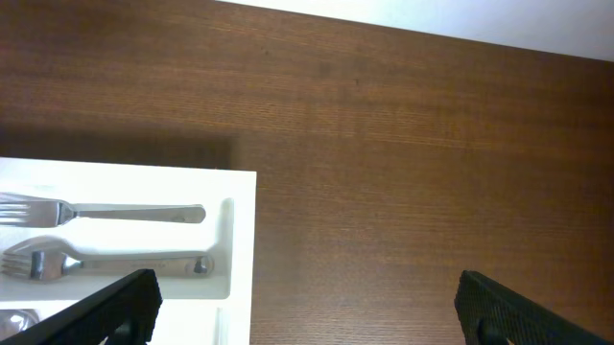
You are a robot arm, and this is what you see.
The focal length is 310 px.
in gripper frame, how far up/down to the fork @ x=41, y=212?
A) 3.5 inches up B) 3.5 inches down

B

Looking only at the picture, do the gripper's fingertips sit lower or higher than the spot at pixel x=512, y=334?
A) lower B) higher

B

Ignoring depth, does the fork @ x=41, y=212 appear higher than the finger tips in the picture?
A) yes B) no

A

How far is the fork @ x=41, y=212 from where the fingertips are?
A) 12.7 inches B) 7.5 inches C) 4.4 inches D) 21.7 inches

A

